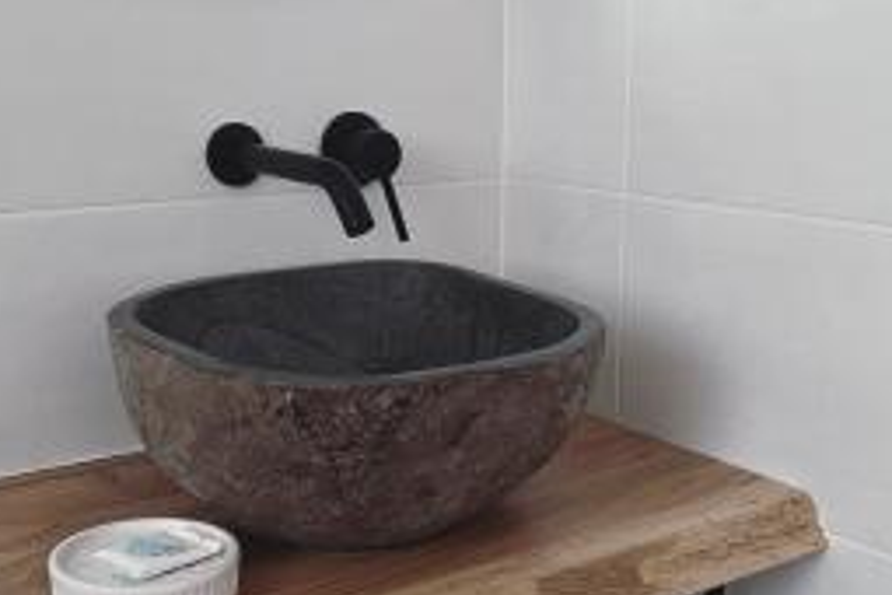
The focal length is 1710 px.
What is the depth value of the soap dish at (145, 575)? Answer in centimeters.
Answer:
Roughly 104.1 cm from the viewpoint.
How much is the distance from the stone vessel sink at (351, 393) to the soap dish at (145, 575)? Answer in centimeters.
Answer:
Estimated: 16.9 cm.
